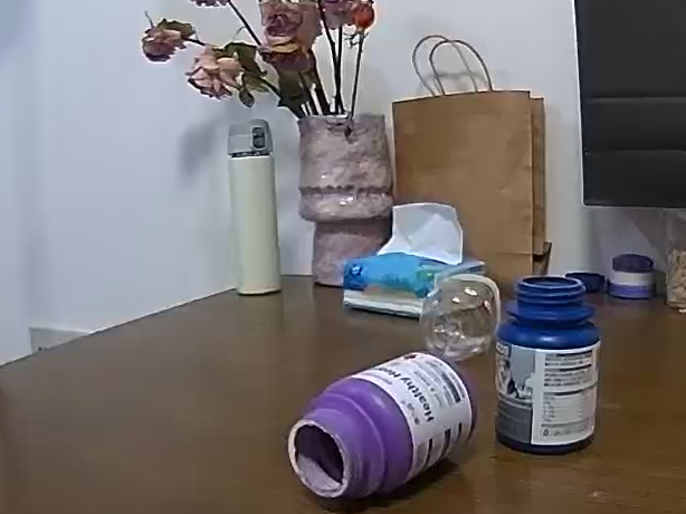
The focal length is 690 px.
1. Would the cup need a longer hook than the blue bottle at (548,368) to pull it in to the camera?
yes
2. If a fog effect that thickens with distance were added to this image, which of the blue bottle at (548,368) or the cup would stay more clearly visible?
the blue bottle
